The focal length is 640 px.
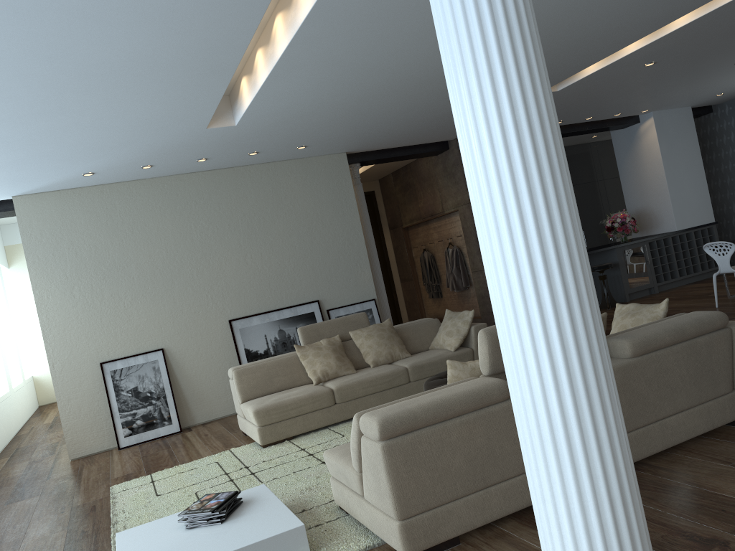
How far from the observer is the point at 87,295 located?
7225mm

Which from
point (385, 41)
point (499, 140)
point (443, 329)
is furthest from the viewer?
point (443, 329)

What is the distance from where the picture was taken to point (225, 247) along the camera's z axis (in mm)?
7853

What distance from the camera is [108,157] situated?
6.25m

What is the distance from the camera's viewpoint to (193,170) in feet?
25.2

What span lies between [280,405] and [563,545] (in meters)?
4.89

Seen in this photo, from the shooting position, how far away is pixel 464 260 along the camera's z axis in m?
9.94

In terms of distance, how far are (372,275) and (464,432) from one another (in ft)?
18.2

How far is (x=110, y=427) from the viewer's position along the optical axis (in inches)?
284

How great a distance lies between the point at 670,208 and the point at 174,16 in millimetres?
9536

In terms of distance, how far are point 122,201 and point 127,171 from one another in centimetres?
58

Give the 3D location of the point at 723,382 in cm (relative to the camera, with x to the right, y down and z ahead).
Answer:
(211, 64, 377)

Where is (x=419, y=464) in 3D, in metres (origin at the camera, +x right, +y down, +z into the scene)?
(0.24, 0.89, 2.98)

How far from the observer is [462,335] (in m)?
6.56

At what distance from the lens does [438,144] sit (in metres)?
9.45

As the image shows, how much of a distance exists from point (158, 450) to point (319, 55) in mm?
4341

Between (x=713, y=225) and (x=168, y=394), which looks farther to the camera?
(x=713, y=225)

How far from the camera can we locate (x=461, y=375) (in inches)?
139

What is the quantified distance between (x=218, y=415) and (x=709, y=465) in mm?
5671

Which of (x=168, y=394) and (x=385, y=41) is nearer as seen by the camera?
(x=385, y=41)

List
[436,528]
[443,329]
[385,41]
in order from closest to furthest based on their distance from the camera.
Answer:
1. [436,528]
2. [385,41]
3. [443,329]

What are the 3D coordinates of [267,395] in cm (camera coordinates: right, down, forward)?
(-97, 117, 619)

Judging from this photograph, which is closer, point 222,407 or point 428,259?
point 222,407
